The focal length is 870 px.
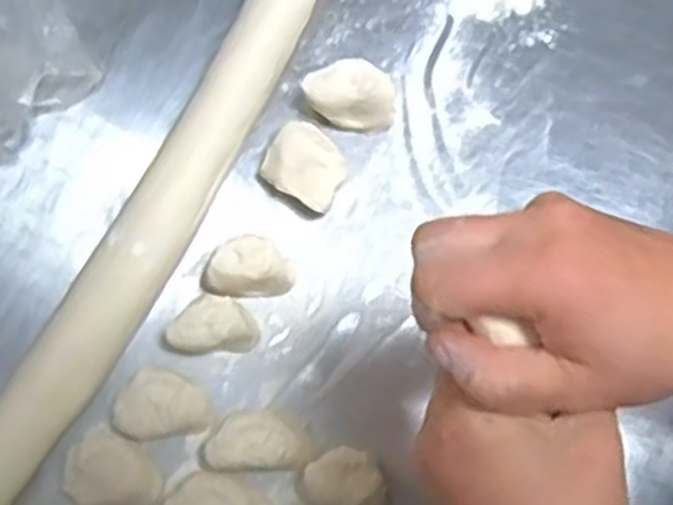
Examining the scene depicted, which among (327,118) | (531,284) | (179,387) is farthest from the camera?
(327,118)

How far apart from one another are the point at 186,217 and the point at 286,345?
10.4 centimetres

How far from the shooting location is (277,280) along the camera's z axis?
1.752ft

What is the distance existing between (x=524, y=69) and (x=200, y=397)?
1.020ft

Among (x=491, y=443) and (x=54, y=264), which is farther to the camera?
(x=54, y=264)

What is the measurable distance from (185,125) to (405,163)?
149 mm

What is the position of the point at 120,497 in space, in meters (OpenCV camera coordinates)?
(-0.127, 0.144, 0.503)

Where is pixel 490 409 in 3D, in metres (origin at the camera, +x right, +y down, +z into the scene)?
(0.058, 0.059, 0.328)

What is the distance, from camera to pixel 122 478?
19.74 inches

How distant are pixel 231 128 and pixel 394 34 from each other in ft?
0.469

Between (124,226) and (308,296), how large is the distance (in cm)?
12.6

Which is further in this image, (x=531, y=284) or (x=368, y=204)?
(x=368, y=204)

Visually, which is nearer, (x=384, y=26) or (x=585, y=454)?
(x=585, y=454)

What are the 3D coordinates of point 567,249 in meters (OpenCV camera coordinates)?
(0.082, -0.001, 0.312)

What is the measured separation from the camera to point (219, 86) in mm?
561

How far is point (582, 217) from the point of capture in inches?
12.78

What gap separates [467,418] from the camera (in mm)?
333

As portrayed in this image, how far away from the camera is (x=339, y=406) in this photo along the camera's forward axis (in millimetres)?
547

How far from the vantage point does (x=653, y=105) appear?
0.596 m

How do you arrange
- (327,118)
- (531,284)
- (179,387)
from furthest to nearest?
(327,118), (179,387), (531,284)

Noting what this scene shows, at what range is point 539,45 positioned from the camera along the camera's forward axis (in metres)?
0.605

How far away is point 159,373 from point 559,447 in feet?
0.866

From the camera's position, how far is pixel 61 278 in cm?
55.9
